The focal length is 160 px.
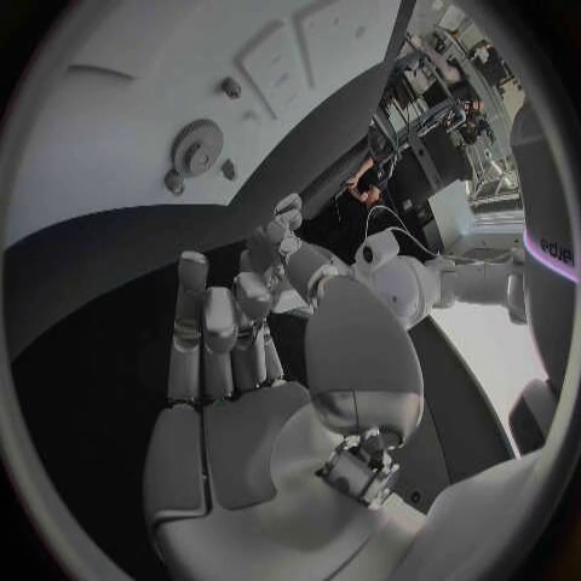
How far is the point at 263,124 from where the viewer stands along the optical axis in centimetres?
18.3

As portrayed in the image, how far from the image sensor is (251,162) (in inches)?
9.79

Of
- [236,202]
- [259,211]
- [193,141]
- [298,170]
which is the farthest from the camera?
[259,211]

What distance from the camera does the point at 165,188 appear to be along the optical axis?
0.492ft

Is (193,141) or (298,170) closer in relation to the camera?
(193,141)

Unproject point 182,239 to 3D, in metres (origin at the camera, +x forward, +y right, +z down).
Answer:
(0.288, -0.211, -0.082)

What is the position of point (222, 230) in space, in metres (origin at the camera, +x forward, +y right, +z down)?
(0.422, -0.177, -0.131)

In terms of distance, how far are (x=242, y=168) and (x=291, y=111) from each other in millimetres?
110

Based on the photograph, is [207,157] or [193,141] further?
[207,157]

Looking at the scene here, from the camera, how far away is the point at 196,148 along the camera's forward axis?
12.6 centimetres

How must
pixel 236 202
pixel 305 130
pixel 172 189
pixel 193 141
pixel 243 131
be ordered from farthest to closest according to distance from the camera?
pixel 236 202, pixel 305 130, pixel 243 131, pixel 172 189, pixel 193 141

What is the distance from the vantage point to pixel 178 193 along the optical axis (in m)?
0.150

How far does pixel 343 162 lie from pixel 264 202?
0.651 metres

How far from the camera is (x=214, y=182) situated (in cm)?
22.1

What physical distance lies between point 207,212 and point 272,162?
0.158 meters

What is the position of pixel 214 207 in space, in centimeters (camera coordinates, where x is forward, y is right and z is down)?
(29.7, -14.4, -13.3)

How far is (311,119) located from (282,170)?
14.1 cm

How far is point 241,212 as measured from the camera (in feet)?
1.376

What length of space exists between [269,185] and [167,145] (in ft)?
1.046

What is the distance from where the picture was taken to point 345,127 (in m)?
0.353

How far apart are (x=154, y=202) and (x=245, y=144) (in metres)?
0.140

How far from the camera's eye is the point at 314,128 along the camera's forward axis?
278 mm

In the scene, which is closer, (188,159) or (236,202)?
(188,159)
